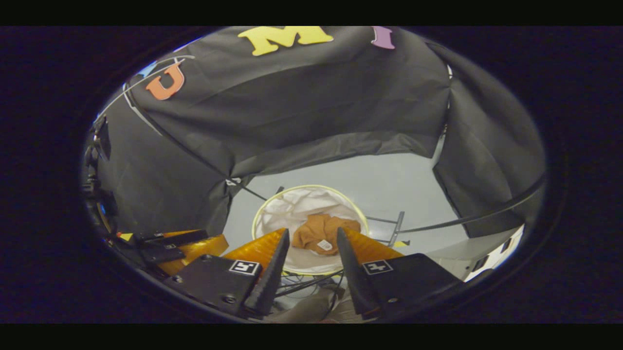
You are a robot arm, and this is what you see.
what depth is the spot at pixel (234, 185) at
The depth is 104.8cm.
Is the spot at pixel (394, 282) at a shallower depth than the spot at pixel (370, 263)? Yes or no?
Yes
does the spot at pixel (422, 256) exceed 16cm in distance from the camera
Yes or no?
No
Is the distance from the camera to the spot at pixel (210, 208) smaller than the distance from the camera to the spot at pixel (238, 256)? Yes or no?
No
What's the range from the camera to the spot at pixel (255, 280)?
Around 7.2cm.
